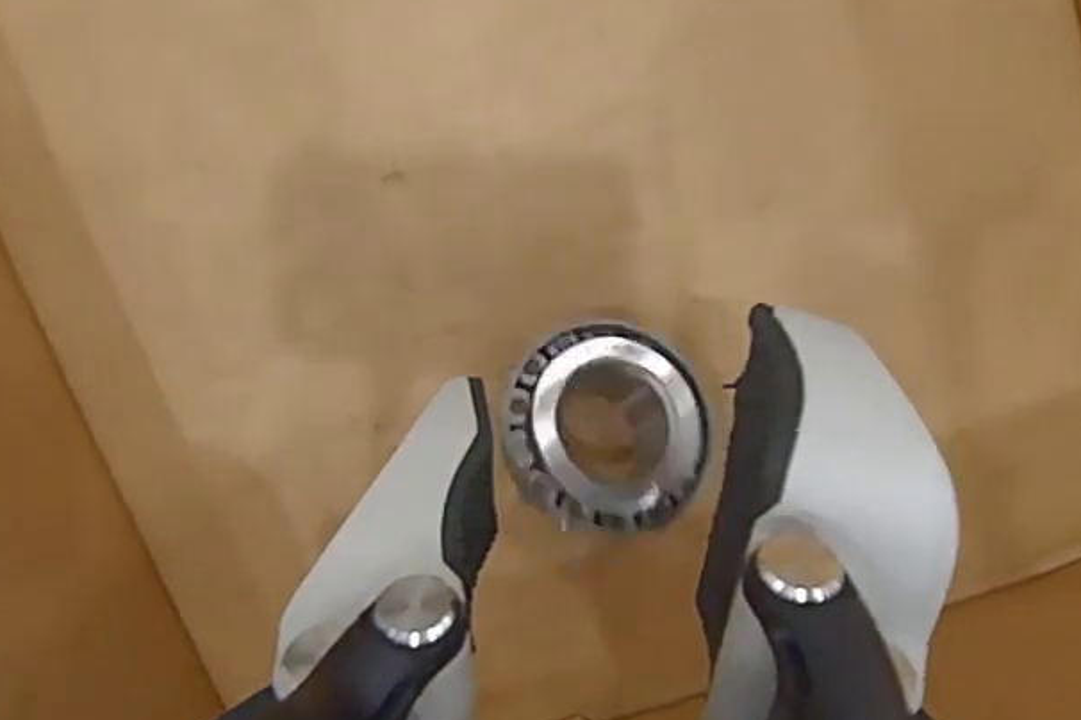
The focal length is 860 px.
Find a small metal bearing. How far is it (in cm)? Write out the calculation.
Position in the image: (539, 432)
Endpoints: (607, 323), (607, 531)
Span in pixels = 531 - 323 = 208 px
Physical span ≈ 3.7 cm
Depth = focal length · physical span / span in pixels = 860 · 3.7 / 208 = 15.3 cm
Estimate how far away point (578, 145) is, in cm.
14.9
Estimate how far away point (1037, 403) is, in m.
0.157
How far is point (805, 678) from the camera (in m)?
0.077
